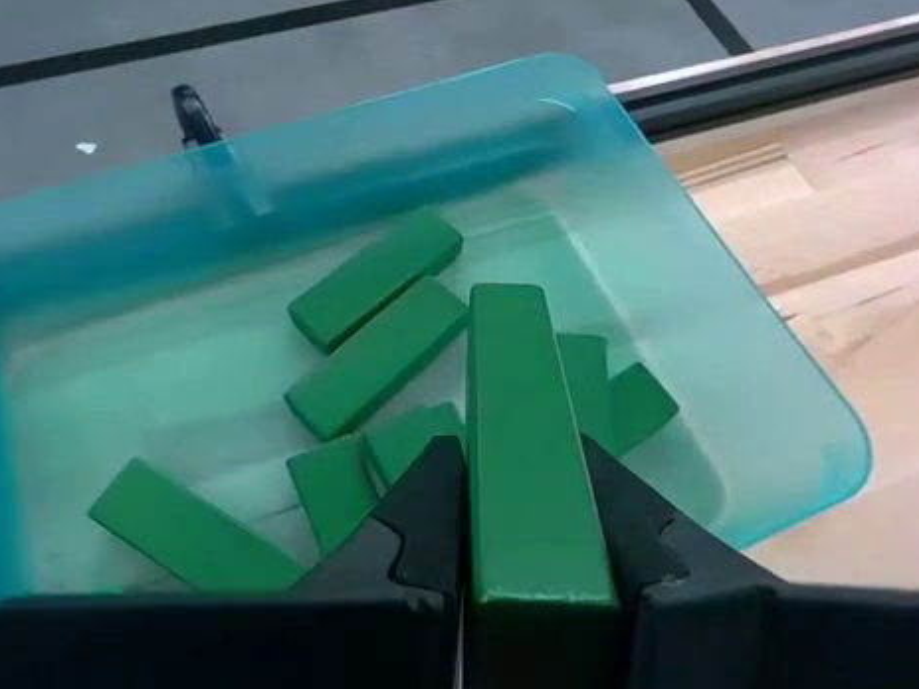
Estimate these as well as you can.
**Question:** Splitting the picture with one vertical line so the green bar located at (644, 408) and the green block located at (403, 339) land on different sides, which side gets the green bar: left or right?
**Answer:** Right.

**Question:** Suppose the robot wants the green bar dead centre in its view. Should it rotate the camera left or right?
**Answer:** Right.

